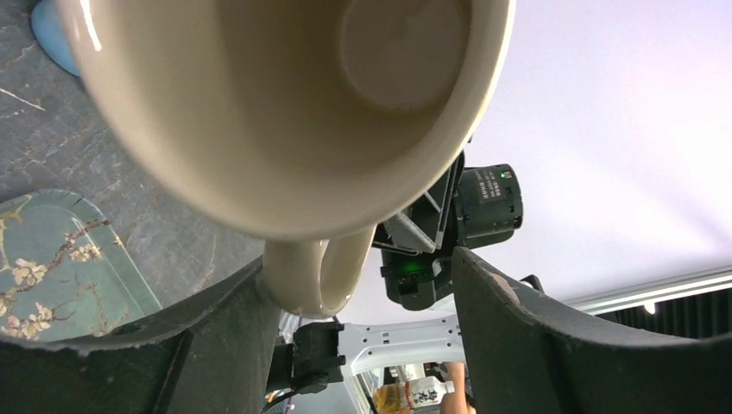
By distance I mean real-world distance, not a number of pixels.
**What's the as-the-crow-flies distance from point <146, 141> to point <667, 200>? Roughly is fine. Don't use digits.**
ninety-four centimetres

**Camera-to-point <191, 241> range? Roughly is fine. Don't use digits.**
fifty-one centimetres

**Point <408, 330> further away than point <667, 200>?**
no

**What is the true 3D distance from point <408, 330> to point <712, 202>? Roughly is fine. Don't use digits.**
seventy centimetres

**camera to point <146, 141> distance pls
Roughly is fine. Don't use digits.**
eight centimetres

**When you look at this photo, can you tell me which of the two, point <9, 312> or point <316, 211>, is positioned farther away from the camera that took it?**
point <9, 312>

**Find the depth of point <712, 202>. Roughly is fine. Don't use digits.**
seventy-five centimetres

